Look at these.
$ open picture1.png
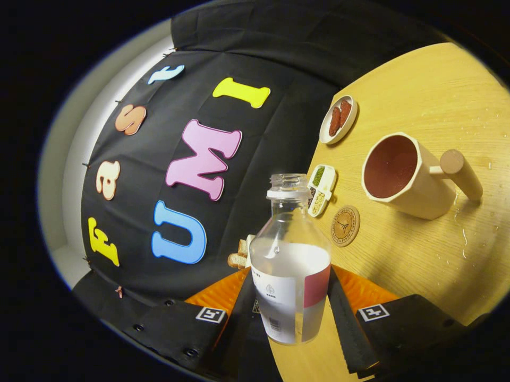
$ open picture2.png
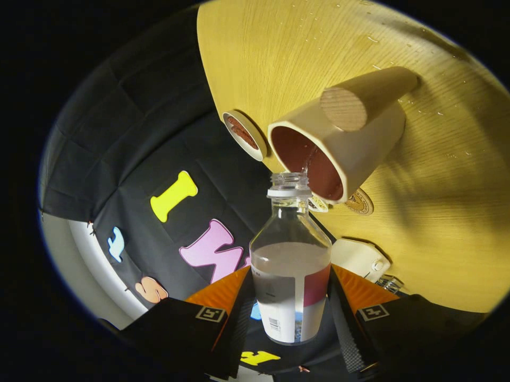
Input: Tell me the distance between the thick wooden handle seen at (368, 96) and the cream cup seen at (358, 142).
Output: 5.3 centimeters
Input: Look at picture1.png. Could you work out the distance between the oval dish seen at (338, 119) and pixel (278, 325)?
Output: 69.3 centimeters
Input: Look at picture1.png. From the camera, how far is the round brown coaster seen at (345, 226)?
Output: 33.8 centimeters
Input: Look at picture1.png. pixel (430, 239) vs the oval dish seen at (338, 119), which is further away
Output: the oval dish seen at (338, 119)
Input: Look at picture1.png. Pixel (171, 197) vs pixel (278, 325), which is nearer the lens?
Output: pixel (278, 325)
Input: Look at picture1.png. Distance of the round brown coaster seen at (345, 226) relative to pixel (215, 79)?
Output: 106.2 centimeters
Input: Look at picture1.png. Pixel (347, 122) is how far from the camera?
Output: 45.4 centimeters
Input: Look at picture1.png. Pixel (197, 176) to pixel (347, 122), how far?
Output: 65.2 centimeters
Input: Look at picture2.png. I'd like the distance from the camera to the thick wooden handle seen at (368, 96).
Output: 6.0 centimeters
